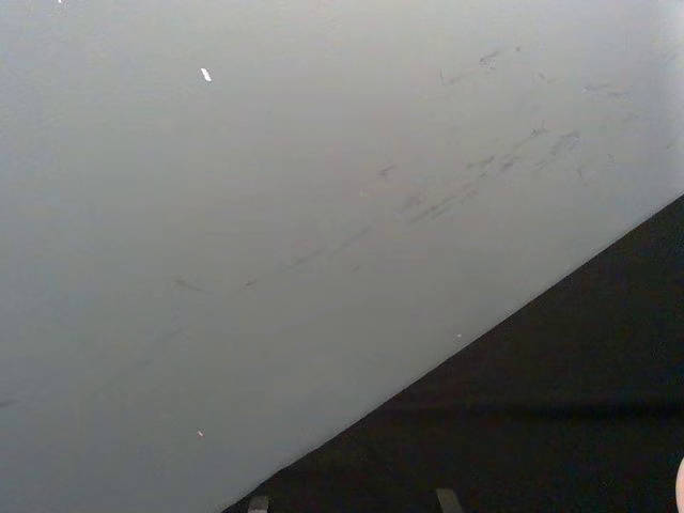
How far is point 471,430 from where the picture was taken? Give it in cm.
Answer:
37.3
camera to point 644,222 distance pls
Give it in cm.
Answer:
56.6
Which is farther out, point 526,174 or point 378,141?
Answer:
point 526,174
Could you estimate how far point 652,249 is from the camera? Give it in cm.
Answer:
50.5
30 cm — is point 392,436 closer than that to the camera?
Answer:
no
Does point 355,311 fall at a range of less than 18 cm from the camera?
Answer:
no
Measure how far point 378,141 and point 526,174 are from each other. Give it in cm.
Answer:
18.7
